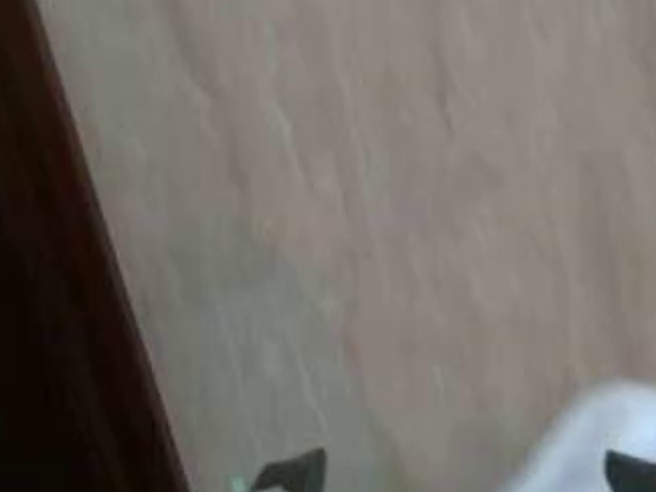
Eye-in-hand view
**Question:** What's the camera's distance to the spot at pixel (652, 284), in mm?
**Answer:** 519 mm

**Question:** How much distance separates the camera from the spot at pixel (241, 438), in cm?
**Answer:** 52.7 cm

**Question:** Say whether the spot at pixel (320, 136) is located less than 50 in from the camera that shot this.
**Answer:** yes

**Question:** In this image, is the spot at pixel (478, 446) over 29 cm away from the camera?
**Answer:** yes

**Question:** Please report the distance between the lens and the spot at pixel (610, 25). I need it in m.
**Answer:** 0.481 m

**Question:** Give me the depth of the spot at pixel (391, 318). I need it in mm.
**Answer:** 514 mm

